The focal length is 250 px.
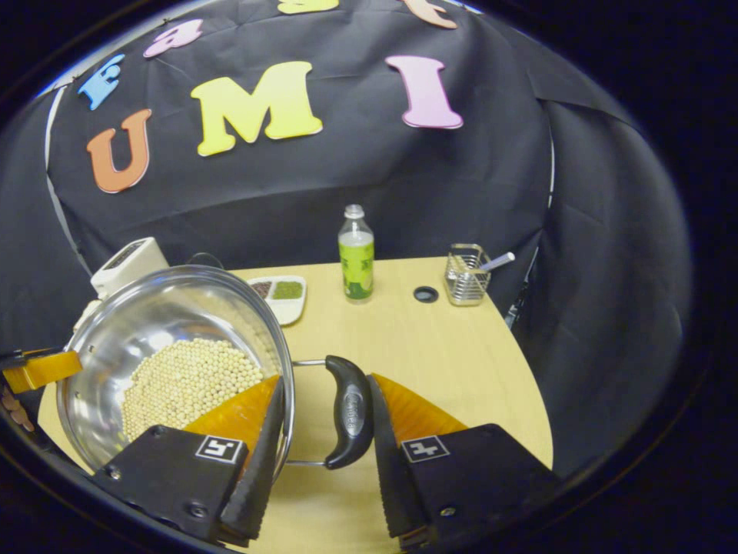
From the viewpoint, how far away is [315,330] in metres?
0.451

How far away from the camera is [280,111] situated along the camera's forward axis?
0.483m

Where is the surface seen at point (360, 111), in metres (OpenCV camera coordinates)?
(0.003, -0.490, 0.515)

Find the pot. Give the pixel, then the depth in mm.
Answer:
(159,315), 191 mm

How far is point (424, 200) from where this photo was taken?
2.245 ft

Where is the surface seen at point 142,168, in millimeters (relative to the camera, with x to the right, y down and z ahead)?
(-664, -400, 441)

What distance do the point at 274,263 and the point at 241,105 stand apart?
22.72 inches

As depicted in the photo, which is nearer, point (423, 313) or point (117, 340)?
point (117, 340)

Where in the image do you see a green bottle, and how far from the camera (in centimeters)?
(356, 254), 43.8 centimeters

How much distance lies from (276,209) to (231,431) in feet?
2.240

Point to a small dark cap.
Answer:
(425, 294)

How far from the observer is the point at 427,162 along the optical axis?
24.20 inches

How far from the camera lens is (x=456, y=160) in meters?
0.611

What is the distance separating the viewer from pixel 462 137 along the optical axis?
0.566 meters

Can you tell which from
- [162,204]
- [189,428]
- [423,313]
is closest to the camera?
[189,428]

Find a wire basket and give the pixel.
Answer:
(465,275)

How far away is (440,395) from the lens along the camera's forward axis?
12.79 inches

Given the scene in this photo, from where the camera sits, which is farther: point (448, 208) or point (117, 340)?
point (448, 208)

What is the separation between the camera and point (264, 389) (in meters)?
0.112

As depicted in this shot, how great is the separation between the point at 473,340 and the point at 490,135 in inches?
25.36

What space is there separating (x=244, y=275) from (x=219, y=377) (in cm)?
48.2
